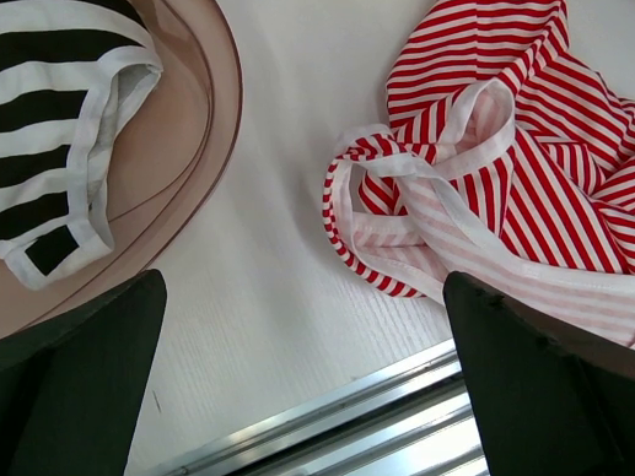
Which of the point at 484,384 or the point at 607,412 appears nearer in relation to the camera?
the point at 607,412

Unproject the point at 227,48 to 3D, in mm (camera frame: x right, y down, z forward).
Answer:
(-48, -101, 251)

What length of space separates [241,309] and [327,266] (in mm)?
69

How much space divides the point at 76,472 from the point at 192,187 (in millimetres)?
175

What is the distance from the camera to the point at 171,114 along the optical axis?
1.106 ft

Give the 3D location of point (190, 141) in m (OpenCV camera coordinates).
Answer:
(-0.088, -0.067, 0.330)

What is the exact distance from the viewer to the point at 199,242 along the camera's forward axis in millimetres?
347

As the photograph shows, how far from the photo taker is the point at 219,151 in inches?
9.90

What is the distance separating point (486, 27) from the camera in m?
0.333

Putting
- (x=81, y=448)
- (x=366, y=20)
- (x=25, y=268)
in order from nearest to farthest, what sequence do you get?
(x=81, y=448) < (x=25, y=268) < (x=366, y=20)

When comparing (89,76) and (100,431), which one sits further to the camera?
(89,76)

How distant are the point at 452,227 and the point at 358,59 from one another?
16.5 cm

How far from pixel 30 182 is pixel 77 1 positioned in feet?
0.386

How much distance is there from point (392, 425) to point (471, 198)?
0.177 meters

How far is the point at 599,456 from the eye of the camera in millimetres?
74

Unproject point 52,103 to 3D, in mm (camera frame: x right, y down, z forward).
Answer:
(-167, -85, 295)

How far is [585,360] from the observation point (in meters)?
0.082

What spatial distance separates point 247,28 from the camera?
35.7 centimetres

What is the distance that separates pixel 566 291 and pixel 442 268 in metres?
0.092

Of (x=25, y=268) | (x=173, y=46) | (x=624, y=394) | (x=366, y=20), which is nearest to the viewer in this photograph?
(x=624, y=394)

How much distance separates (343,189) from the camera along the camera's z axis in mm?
279

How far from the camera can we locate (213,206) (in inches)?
13.73

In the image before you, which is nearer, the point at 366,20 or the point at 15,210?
the point at 15,210
